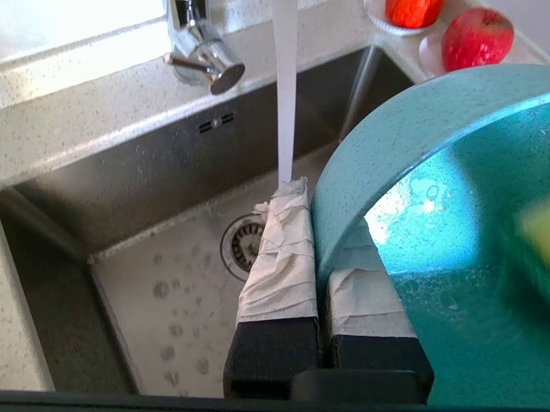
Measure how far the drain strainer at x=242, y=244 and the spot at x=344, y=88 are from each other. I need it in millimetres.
287 millimetres
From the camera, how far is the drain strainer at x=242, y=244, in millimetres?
591 millimetres
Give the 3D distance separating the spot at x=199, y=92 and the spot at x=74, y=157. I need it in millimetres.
159 millimetres
